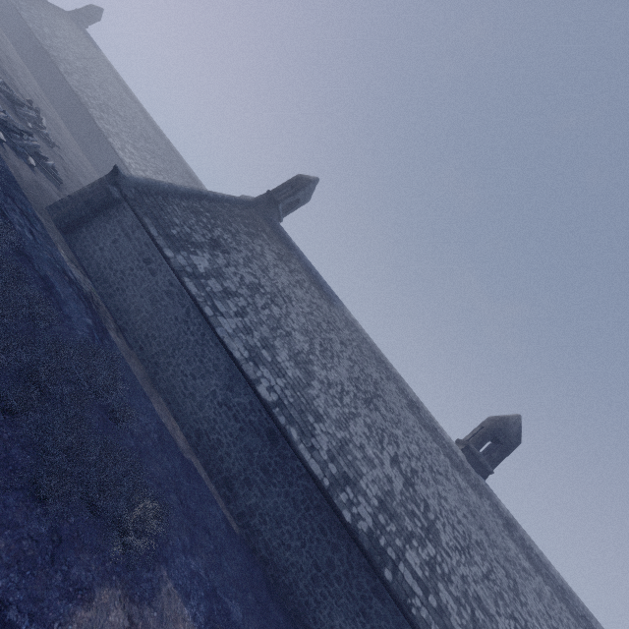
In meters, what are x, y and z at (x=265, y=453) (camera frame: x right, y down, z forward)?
(-1.65, 4.71, 10.65)

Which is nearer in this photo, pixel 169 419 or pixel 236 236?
pixel 169 419

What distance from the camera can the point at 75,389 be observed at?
6512 millimetres

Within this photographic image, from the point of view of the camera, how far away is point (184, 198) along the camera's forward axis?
15648mm

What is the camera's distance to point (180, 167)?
39.3m

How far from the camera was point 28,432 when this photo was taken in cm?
508

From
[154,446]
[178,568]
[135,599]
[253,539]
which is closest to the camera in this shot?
[135,599]

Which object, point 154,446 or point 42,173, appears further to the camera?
point 42,173

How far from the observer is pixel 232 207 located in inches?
706

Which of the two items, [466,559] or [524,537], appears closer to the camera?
[466,559]

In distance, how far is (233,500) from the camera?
10.2m

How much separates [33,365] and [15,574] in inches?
135

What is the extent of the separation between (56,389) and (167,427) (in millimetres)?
4303

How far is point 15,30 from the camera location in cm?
3819

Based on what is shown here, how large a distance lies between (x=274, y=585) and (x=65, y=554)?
7406 mm

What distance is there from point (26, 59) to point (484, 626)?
205ft

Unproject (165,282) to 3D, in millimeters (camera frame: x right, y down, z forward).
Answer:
(-5826, -1250, 12305)

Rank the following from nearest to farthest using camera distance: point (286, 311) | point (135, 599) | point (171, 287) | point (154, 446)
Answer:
point (135, 599) → point (154, 446) → point (171, 287) → point (286, 311)

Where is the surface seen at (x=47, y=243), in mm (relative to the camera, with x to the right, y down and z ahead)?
(-9147, -2443, 10781)

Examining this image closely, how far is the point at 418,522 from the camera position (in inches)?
465

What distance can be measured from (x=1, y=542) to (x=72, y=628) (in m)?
1.43

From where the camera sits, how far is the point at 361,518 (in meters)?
10.4

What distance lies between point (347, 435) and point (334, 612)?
5.14m
